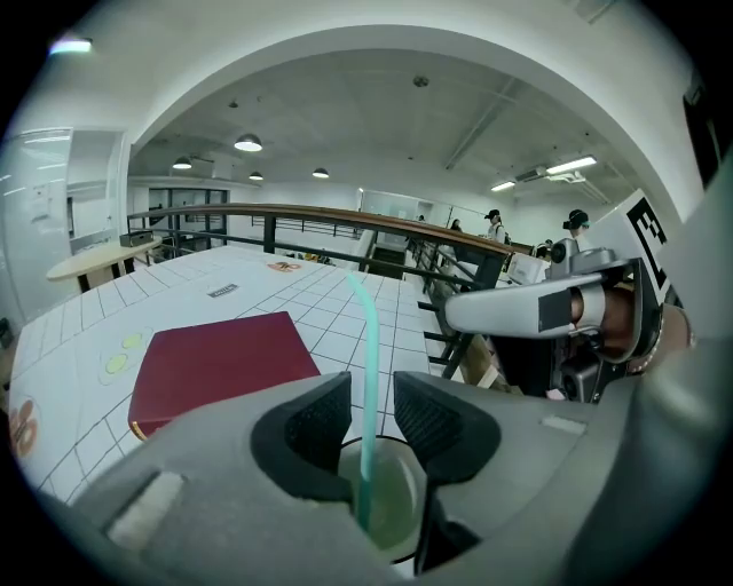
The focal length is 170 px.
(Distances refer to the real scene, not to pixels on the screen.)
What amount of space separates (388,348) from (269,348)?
0.663 feet

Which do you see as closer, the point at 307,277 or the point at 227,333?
the point at 227,333

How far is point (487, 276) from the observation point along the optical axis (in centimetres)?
81.0

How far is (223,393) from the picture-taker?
0.132 metres

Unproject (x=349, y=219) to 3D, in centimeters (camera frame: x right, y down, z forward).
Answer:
(-9.4, -33.9, 79.6)

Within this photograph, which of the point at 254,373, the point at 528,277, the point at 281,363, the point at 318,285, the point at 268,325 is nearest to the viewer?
the point at 254,373

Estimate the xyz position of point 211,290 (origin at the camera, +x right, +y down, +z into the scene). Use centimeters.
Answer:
(-42.3, 0.1, 37.0)

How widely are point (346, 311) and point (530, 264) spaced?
1.453m

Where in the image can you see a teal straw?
(371, 346)

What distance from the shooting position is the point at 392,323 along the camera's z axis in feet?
1.300

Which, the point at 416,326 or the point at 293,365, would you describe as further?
the point at 416,326

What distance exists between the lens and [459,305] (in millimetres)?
103

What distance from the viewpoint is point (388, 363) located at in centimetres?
27.7

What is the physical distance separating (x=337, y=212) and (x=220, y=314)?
2.240 ft

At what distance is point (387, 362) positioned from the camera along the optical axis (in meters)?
0.279

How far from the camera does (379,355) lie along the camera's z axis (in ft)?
0.959

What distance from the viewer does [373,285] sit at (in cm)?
60.2

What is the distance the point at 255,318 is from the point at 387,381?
0.754 feet
